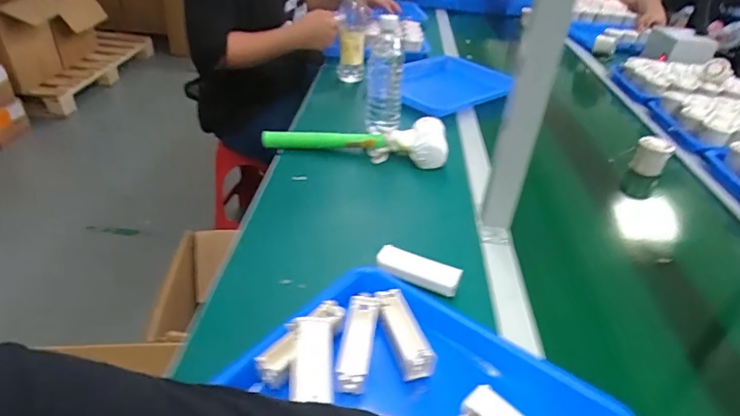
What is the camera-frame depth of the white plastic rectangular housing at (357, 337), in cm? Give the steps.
Opposite edges: (368, 294), (347, 393)
Real size across the view ≈ 11.3 cm
Apparent size = sqrt((368 - 347)^2 + (393 - 294)^2) = 101 px
Focal length ≈ 470 px
Depth = focal length * real size / apparent size = 470 * 11.3 / 101 = 52.6 cm
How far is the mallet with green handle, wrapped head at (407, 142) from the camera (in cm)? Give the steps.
Opposite edges: (261, 142), (447, 142)
Real size across the view ≈ 33.9 cm
Apparent size = 447 - 261 = 186 px
Depth = focal length * real size / apparent size = 470 * 33.9 / 186 = 85.7 cm
